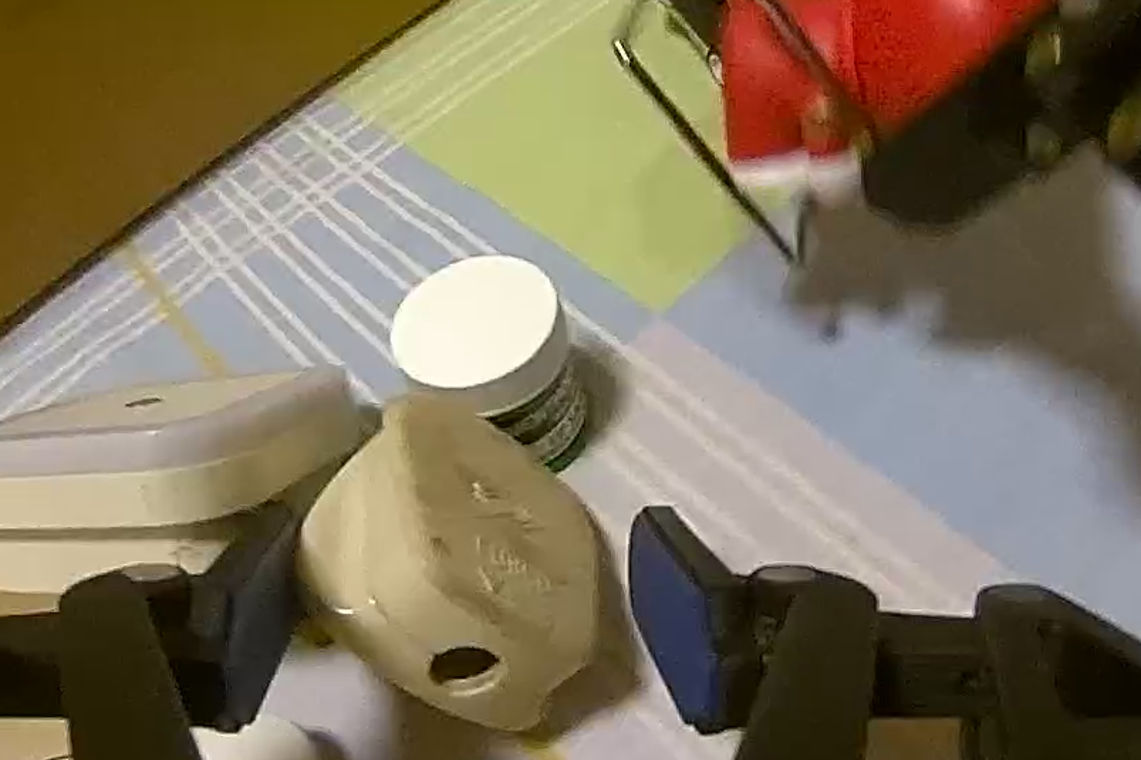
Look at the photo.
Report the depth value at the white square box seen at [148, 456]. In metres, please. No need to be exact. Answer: 0.15 metres.
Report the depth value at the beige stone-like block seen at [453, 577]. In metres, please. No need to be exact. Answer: 0.14 metres.
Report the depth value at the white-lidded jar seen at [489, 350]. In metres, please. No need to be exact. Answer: 0.18 metres.
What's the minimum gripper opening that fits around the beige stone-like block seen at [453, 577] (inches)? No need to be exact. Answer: 2 inches.
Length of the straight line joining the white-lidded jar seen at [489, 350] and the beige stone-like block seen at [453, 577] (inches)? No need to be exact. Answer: 2 inches.
